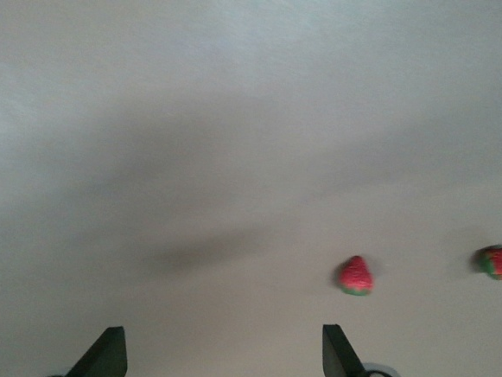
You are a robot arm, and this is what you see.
depth from camera for the strawberry at (354, 280) 12 inches.
Do you need to move left to be aligned with the strawberry at (354, 280)? No.
